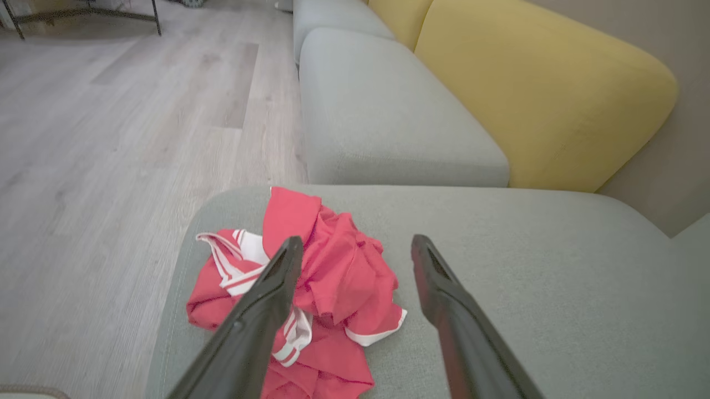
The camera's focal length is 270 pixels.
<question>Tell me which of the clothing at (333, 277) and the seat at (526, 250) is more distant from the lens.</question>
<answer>seat</answer>
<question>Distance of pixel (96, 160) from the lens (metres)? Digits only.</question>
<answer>0.953</answer>
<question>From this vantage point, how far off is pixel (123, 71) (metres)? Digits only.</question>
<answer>1.462</answer>
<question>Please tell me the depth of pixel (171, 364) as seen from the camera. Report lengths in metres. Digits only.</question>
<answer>0.294</answer>
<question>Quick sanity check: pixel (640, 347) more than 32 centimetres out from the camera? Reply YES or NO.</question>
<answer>YES.</answer>
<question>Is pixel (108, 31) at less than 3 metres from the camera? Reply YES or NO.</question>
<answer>YES.</answer>
